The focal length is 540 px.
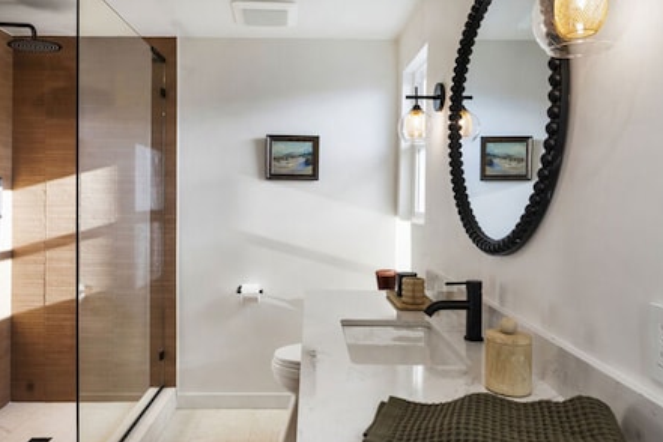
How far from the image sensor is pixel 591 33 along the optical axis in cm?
99

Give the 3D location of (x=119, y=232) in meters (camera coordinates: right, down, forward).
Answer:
(-1.07, 0.06, 2.67)

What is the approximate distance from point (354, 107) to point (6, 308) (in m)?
2.59

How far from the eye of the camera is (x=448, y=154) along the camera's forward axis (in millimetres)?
2151

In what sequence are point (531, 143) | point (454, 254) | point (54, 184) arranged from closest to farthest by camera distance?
point (531, 143)
point (454, 254)
point (54, 184)

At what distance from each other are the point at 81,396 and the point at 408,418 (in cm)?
179

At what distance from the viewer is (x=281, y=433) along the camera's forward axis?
10.4 ft

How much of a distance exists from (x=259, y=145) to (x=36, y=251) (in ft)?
5.27

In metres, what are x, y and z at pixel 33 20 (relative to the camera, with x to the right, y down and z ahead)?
(-1.81, -1.22, 3.14)

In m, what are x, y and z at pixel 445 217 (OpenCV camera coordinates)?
(0.49, -0.02, 2.33)

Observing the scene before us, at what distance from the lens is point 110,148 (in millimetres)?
2537

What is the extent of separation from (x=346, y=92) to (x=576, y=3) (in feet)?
8.67

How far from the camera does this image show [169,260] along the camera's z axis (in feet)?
11.4

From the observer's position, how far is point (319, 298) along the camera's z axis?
2.51 meters

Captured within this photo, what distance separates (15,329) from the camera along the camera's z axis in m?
3.42

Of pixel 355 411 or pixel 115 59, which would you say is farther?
pixel 115 59

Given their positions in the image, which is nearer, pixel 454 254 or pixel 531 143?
pixel 531 143

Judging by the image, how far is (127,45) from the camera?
2679 mm

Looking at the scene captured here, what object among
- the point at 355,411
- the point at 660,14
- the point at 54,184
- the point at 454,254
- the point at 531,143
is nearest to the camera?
the point at 660,14

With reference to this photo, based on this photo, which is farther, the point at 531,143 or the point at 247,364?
the point at 247,364

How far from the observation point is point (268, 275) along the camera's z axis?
11.7ft

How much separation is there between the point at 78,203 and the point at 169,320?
1.47 metres

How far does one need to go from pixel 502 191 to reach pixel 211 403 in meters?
2.66
